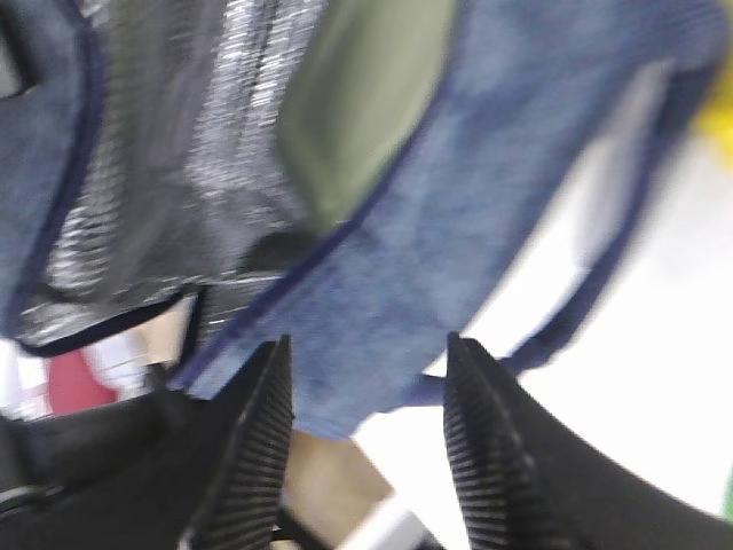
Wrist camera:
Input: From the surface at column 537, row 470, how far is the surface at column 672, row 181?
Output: around 0.21 meters
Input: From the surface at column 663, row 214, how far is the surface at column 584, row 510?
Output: around 0.21 meters
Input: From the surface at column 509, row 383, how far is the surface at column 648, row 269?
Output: around 0.18 meters
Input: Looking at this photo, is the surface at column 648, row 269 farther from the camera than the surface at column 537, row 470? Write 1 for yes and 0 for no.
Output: 1
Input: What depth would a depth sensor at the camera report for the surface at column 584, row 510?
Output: around 0.06 meters
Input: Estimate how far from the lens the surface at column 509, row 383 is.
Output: around 0.10 meters
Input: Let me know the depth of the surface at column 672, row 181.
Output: around 0.24 meters
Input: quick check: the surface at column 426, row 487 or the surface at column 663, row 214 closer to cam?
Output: the surface at column 663, row 214
